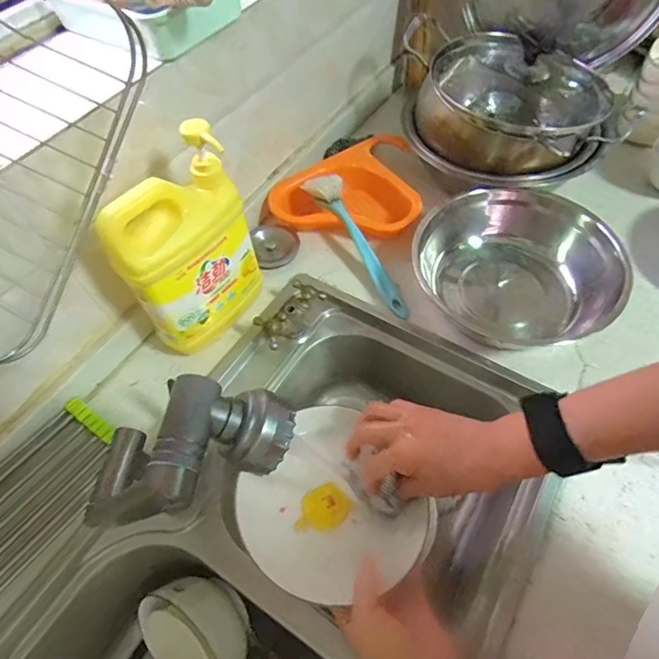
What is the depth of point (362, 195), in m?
0.674
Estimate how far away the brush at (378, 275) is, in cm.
62.4
